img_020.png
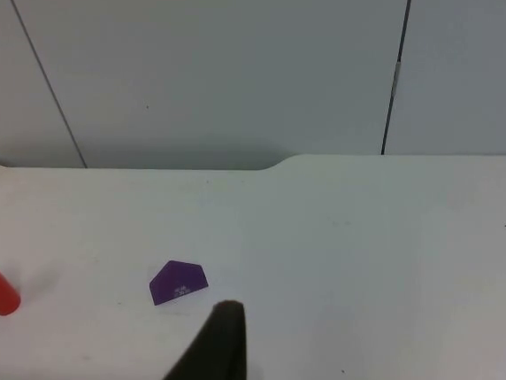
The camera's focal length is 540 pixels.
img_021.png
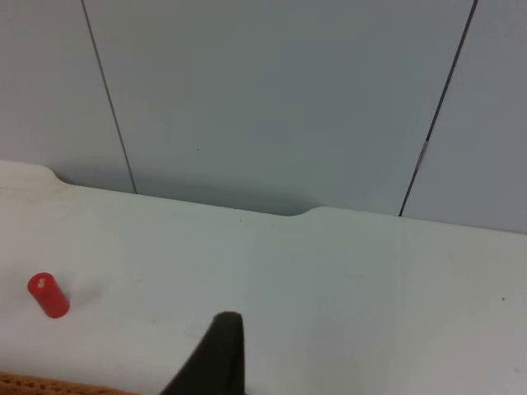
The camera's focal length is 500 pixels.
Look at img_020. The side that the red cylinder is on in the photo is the left.
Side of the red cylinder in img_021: left.
